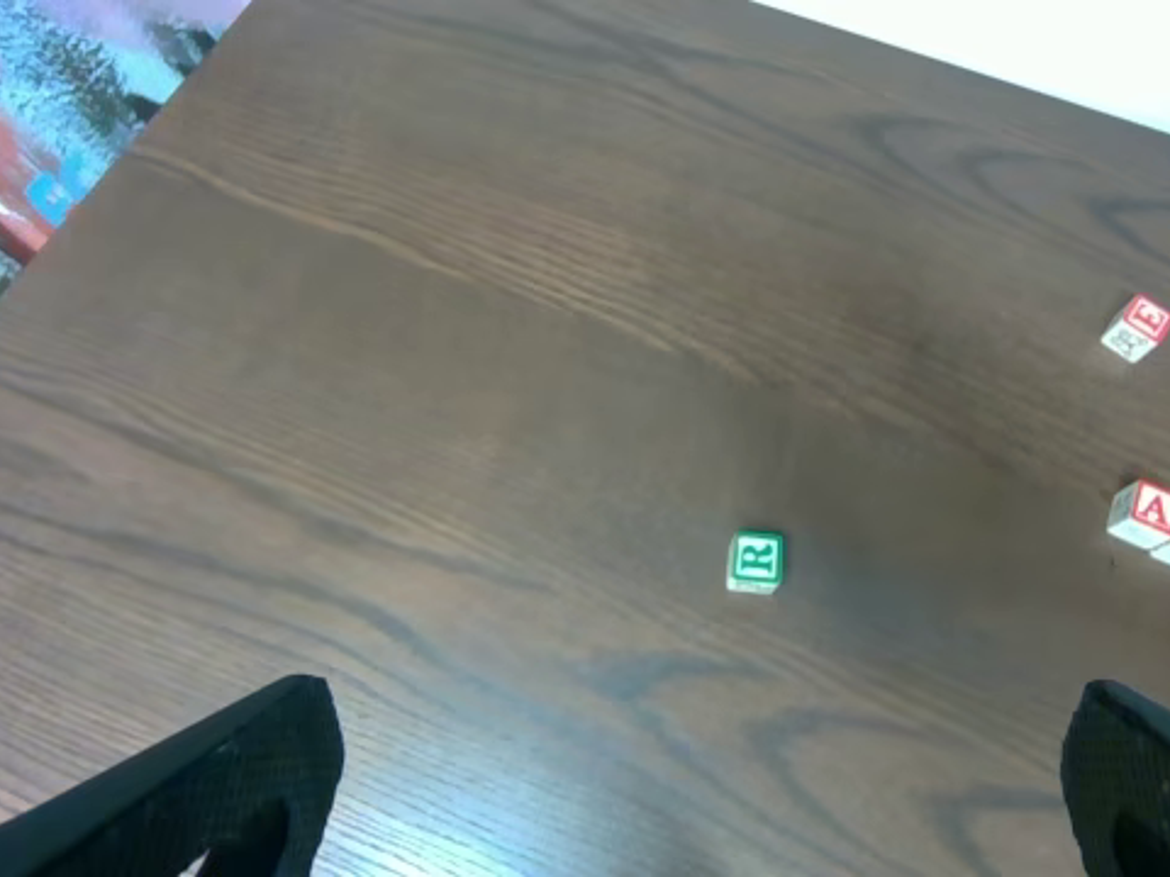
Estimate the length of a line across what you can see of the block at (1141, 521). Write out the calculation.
True size ≈ 4.1 cm
Edges: (1131, 544), (1157, 486)
Size in the image = √((1157 − 1131)² + (544 − 486)²) = 64 px
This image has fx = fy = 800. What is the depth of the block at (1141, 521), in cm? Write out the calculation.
Distance from the camera = focal length × true size ÷ size in the image = 800 × 4.1 ÷ 64 = 51.2 cm
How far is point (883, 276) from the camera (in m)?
0.59
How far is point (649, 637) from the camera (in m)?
0.48
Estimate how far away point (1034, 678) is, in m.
0.48
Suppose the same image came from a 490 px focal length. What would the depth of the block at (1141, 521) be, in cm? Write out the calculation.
Distance from the camera = focal length × true size ÷ size in the image = 490 × 4.1 ÷ 64 = 31.4 cm
